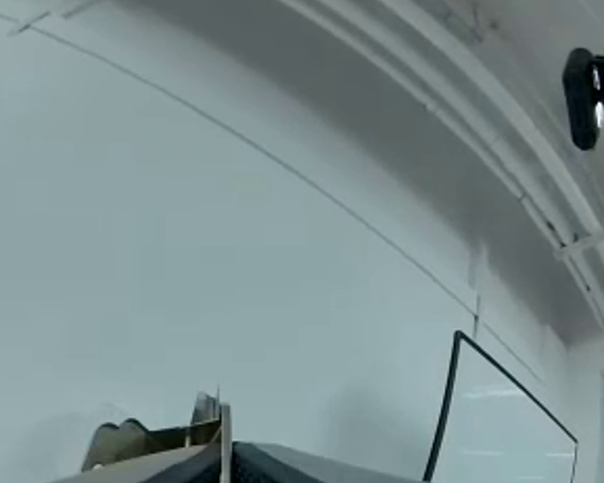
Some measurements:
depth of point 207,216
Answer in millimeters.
roughly 1032 millimeters

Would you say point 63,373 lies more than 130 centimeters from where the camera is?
no

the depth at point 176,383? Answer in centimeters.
roughly 74.9 centimeters

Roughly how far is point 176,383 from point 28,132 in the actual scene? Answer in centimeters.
roughly 98.1 centimeters

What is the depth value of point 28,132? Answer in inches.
roughly 31.9 inches

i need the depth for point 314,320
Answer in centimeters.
roughly 106.9 centimeters

